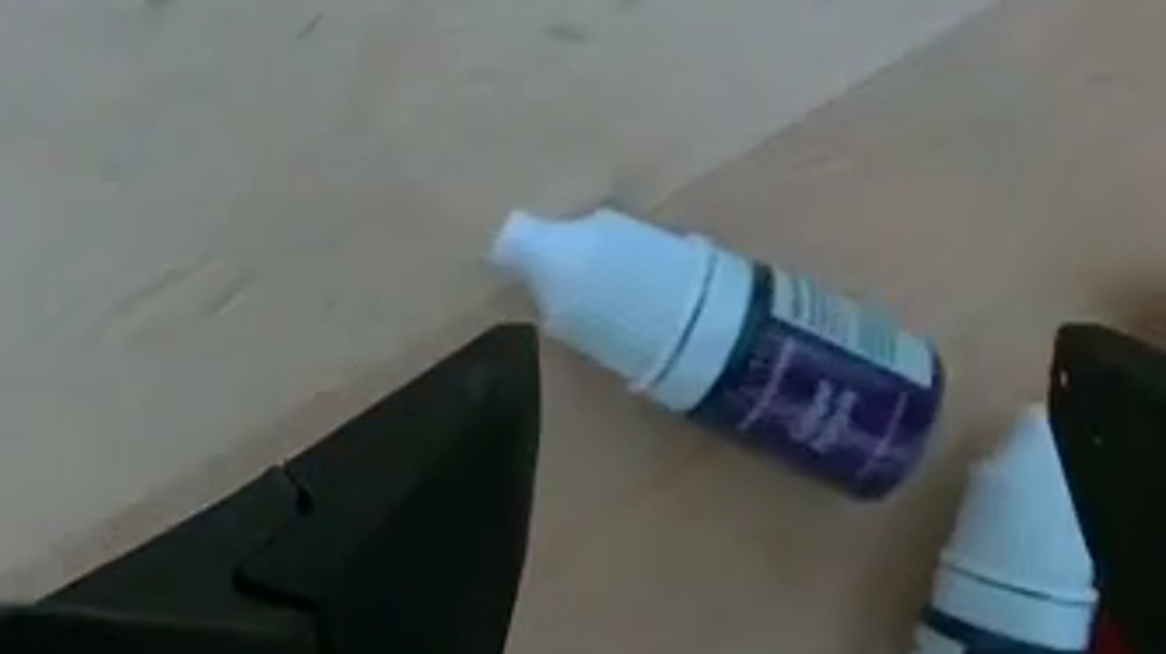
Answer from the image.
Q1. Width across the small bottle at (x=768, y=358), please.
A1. I'd say 1.7cm.

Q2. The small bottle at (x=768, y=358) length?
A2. I make the small bottle at (x=768, y=358) about 5.2cm.

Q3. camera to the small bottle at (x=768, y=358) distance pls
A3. The small bottle at (x=768, y=358) sits about 11.7cm away.

